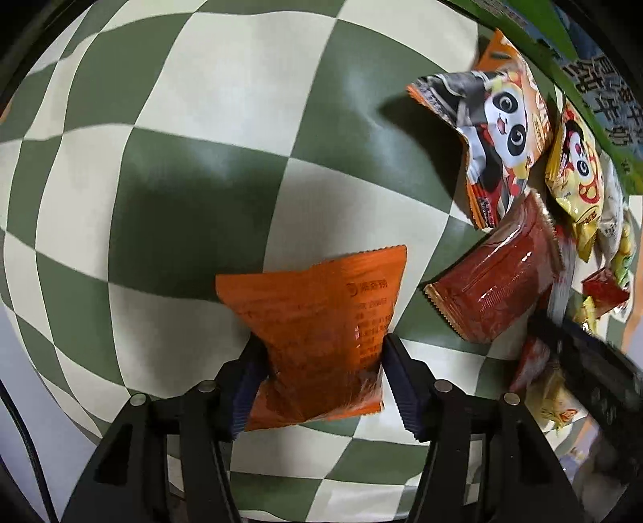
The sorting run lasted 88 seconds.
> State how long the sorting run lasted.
88 seconds
> Estimate the true distance between the orange snack packet at (317, 317) and the spot at pixel (400, 117). Report lengths in inches.
Estimated: 3.6 inches.
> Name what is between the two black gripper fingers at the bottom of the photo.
an orange packet
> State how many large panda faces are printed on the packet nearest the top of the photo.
one
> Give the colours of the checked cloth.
green and white
